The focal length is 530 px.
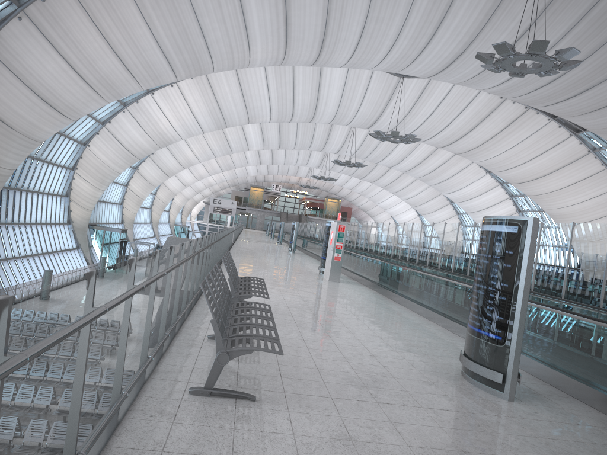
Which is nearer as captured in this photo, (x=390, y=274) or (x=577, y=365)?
(x=577, y=365)

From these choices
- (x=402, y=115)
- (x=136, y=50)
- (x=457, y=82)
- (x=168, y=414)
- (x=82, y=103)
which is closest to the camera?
(x=168, y=414)

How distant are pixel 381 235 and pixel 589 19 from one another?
1479 centimetres

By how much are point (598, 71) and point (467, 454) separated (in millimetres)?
29464

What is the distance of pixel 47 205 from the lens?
3893 cm

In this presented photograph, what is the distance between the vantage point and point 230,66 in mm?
30424

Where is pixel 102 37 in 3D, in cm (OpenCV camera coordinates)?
(-921, -875, 2414)

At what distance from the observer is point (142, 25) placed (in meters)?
24.2

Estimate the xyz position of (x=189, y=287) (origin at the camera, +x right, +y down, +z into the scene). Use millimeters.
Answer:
(-1784, 931, 8218)

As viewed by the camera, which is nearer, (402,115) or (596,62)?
(596,62)

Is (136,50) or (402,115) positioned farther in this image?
(402,115)

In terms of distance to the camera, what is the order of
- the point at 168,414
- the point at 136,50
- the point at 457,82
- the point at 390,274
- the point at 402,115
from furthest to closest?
the point at 402,115
the point at 457,82
the point at 136,50
the point at 390,274
the point at 168,414

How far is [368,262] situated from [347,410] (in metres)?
12.5

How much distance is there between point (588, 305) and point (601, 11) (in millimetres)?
22006

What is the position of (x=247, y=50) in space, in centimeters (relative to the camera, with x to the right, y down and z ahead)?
(-299, -946, 2810)

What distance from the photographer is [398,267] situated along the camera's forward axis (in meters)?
13.5

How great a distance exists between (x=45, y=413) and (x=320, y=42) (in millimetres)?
27807

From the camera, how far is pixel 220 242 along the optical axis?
53.0ft

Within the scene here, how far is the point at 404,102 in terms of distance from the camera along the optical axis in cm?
4338

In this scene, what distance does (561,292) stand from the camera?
29.6ft

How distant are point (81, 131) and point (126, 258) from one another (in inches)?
573

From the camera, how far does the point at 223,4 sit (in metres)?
24.2

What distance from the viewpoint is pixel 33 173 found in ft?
116
